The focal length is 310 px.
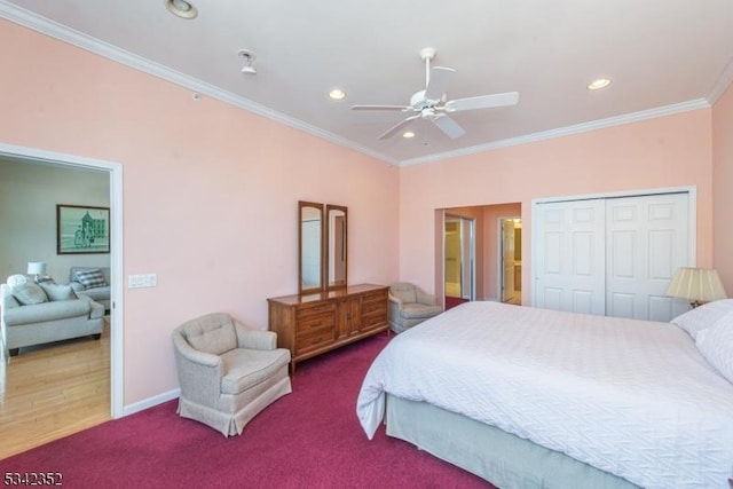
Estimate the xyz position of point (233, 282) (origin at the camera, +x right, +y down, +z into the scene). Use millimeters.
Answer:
(-1436, 407, 3357)

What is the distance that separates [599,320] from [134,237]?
165 inches

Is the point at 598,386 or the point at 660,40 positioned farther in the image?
the point at 660,40

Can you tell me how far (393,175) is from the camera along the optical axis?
222 inches

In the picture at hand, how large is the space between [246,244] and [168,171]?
3.38 feet

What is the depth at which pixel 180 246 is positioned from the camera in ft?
9.66

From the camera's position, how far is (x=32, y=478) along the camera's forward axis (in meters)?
1.93

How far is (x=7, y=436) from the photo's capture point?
7.57 feet

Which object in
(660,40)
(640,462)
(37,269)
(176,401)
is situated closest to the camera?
(640,462)

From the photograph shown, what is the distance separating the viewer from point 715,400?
140 cm

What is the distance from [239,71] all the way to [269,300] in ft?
7.76

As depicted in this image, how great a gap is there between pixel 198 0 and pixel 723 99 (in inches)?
182

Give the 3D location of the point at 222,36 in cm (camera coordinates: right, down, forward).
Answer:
(-108, -157, 235)

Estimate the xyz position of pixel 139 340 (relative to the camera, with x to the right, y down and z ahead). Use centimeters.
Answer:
(-197, 83, 270)

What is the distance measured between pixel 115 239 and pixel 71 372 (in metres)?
2.03

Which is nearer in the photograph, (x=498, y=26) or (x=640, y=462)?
(x=640, y=462)

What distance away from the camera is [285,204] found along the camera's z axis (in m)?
3.88

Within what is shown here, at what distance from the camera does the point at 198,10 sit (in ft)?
6.85

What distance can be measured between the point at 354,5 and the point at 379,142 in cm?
269

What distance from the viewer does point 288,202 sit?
12.8ft

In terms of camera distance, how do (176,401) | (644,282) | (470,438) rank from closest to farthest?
(470,438) < (176,401) < (644,282)

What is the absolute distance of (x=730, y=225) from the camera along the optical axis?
287 cm

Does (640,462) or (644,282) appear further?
(644,282)
